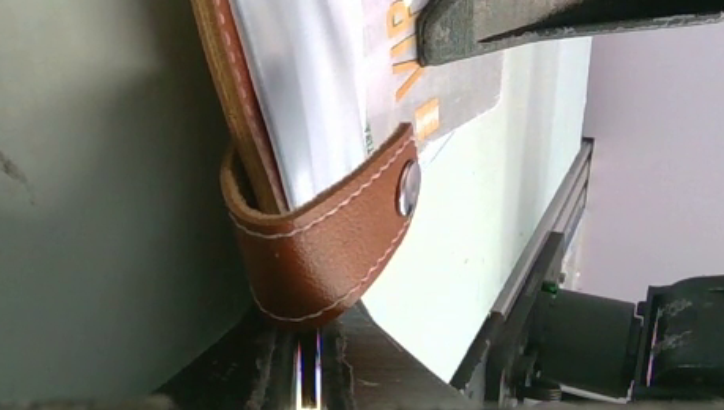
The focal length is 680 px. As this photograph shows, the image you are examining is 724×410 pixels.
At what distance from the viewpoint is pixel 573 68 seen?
1.727 ft

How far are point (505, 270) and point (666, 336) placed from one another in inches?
4.05

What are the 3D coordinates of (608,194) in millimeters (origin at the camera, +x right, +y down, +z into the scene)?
(258, -11, 734)

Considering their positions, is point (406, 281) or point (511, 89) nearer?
point (406, 281)

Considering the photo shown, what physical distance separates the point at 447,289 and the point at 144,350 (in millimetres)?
190

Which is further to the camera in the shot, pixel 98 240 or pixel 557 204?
pixel 557 204

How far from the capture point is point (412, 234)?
0.231 m

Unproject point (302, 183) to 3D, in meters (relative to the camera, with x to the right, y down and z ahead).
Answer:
(-0.011, -0.004, 0.117)

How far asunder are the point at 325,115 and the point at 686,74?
0.624m

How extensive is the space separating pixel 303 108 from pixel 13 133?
0.170 ft

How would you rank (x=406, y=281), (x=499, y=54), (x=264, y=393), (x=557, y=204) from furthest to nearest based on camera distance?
(x=557, y=204) > (x=406, y=281) > (x=499, y=54) > (x=264, y=393)

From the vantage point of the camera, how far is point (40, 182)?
0.284 ft

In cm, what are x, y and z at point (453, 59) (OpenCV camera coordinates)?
(2.2, -3.6, 17.0)

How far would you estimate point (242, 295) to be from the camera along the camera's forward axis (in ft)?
0.451

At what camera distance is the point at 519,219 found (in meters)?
0.418

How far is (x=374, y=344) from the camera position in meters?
0.098

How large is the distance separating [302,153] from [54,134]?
0.044 metres

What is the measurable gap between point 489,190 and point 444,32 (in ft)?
0.569

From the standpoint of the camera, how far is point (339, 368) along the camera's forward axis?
0.291 ft

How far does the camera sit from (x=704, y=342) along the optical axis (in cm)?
39.5

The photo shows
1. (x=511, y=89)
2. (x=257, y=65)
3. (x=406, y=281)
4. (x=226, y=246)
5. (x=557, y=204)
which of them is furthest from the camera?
(x=557, y=204)

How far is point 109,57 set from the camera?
0.095 meters
